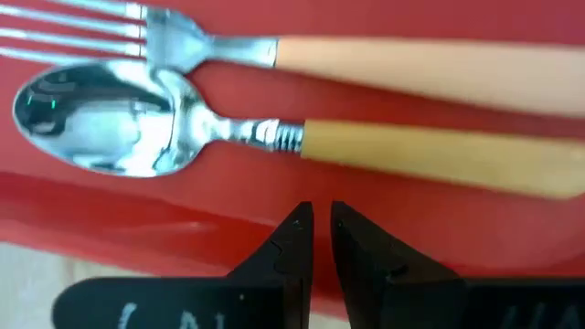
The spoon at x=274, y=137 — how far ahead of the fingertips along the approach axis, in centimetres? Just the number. 1.7
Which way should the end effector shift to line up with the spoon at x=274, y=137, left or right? left
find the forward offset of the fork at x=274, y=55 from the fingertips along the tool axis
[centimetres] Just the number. 2.0
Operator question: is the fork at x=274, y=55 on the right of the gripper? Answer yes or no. No.
